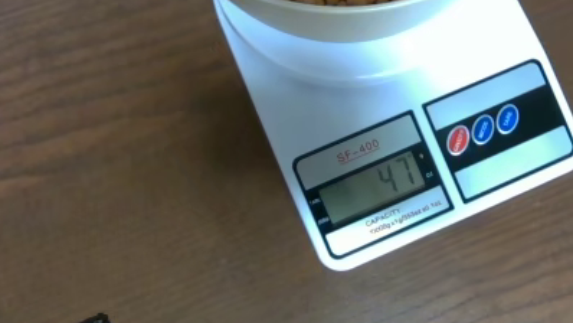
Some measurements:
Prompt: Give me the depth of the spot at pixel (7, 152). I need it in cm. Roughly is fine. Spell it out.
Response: twenty-eight centimetres

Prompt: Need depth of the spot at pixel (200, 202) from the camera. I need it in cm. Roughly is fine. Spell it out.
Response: twenty-six centimetres

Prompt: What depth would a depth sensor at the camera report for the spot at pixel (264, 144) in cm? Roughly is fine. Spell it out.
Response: twenty-seven centimetres

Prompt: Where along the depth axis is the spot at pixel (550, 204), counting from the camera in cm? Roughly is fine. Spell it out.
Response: twenty-four centimetres

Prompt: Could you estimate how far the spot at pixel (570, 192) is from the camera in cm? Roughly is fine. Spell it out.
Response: twenty-four centimetres

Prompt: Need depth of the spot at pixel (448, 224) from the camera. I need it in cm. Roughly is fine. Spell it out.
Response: twenty-three centimetres

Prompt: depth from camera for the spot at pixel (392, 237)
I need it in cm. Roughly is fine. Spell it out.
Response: twenty-three centimetres

